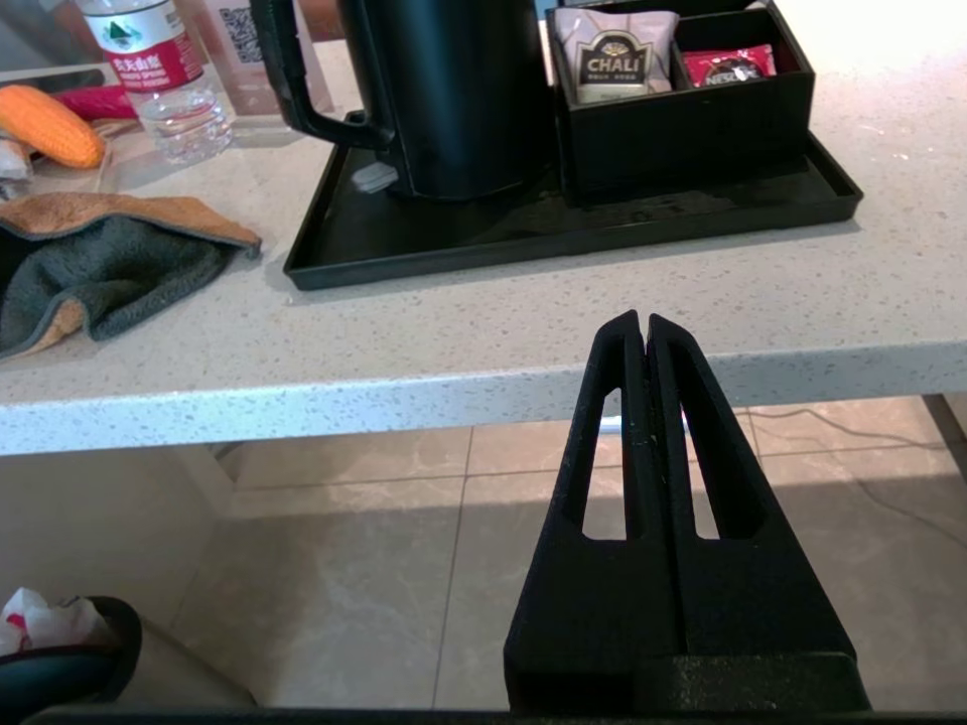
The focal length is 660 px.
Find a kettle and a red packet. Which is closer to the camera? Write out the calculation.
Kettle: pixel (445, 53), depth ≈ 40.9 cm
Red packet: pixel (718, 66), depth ≈ 48.3 cm
Comparison: 40.9 < 48.3
Closer: kettle
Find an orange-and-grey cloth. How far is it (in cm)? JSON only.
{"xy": [87, 260], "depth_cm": 41.6}
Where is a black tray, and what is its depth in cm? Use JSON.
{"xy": [373, 238], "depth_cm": 44.7}
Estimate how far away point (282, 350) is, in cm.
37.5
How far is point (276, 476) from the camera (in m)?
1.470
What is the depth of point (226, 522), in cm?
140.4
